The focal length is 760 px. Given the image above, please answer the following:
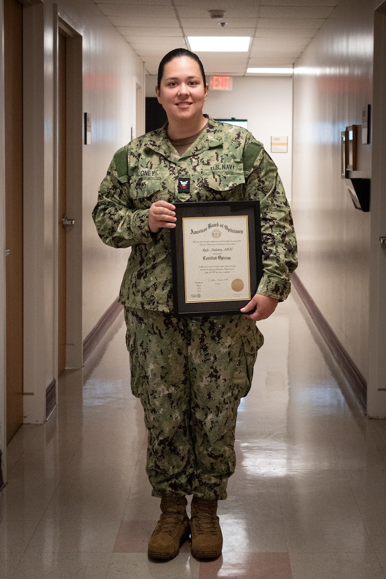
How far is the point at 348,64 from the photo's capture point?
217 inches

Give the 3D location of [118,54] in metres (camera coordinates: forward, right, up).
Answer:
(7.76, -0.76, 2.39)

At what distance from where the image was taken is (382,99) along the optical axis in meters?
4.27

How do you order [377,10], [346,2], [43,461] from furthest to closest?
[346,2] > [377,10] > [43,461]

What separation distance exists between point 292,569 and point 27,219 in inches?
94.1

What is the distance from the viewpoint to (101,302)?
6797 mm

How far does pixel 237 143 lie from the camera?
2.52 metres

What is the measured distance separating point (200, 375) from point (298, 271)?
745 centimetres

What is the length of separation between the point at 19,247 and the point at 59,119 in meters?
1.43

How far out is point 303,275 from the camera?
29.8 feet

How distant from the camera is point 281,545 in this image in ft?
9.05

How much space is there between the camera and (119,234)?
2.53 metres

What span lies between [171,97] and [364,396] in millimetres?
2658

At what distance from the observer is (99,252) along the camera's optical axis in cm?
663

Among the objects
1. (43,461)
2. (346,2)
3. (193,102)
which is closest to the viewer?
(193,102)

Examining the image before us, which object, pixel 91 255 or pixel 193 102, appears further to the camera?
pixel 91 255

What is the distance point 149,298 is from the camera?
8.28ft

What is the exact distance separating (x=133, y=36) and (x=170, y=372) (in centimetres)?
606

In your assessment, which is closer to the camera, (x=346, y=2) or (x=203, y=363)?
(x=203, y=363)

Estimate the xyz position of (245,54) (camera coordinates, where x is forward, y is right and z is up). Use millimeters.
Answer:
(9453, 654, 2904)

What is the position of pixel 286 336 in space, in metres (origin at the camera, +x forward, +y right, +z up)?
(6.69, 0.82, -0.41)

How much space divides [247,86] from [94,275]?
7.26 meters

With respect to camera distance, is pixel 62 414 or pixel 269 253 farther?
pixel 62 414
